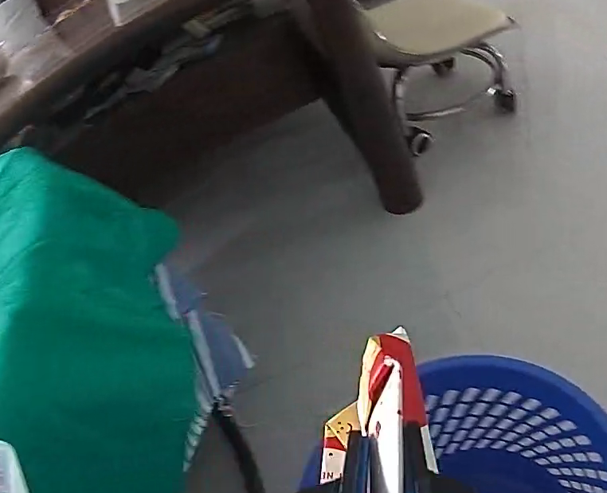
Guess how far pixel (436, 238) is from the lens. Give it in centimetres.
76.6
I want to know how far pixel (167, 329) is from pixel (436, 238). Give it in centimetres.
56.1
i need the depth for pixel (471, 231)
Give it in centimetres.
75.2
What's the camera depth reading for pixel (167, 329)? Give it in centimetres.
29.2
In this picture, how far from the camera is pixel (290, 123)? Give it in centimetres.
115.1
